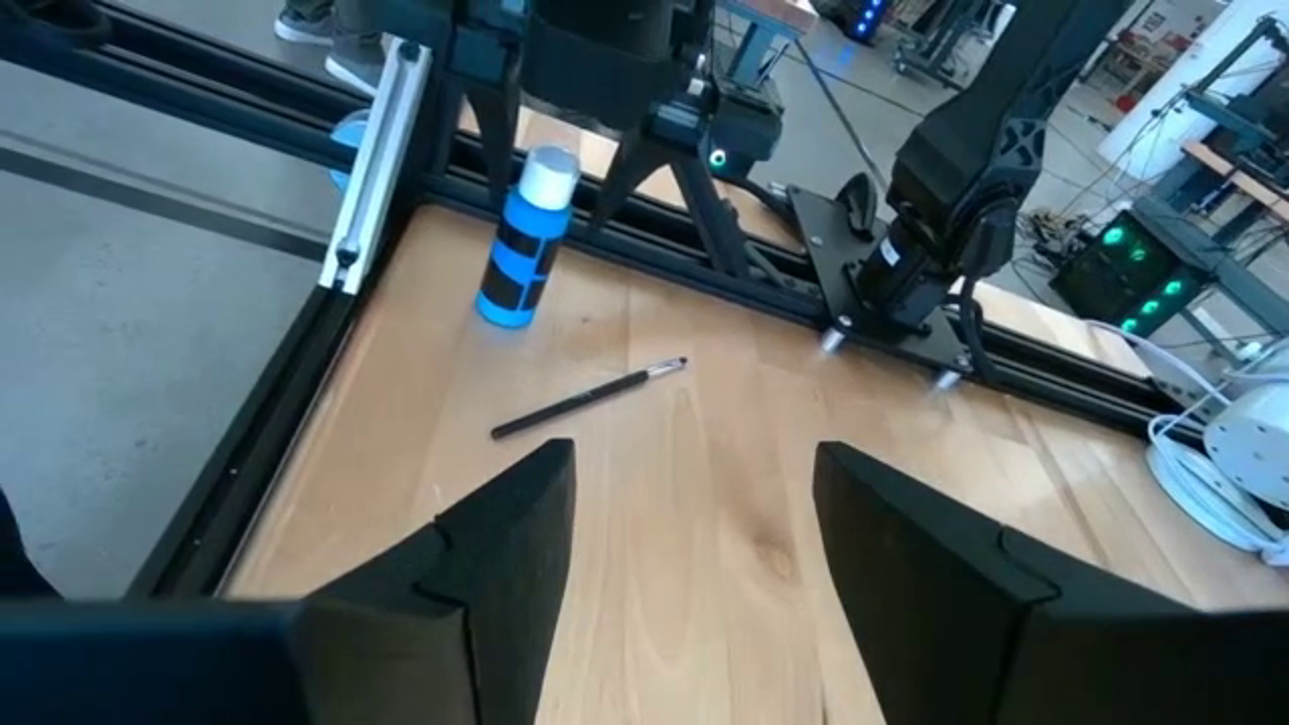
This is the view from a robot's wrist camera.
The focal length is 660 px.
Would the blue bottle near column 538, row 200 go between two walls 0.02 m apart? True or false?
False.
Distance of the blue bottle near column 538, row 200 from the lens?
Its depth is about 31.5 cm.
